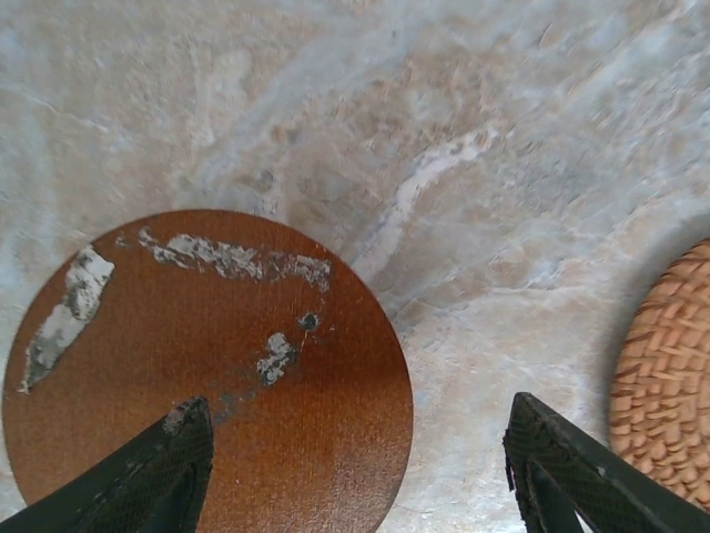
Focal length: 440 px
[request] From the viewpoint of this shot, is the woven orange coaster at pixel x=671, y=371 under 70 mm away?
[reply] No.
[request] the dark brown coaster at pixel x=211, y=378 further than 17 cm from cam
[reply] No.
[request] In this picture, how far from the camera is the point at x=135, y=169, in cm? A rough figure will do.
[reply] 12
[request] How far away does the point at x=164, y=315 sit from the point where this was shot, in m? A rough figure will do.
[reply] 0.11
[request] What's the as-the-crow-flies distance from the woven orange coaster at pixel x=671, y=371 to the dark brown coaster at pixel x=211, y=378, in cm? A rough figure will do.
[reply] 13
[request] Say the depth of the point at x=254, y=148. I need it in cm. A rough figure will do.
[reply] 12
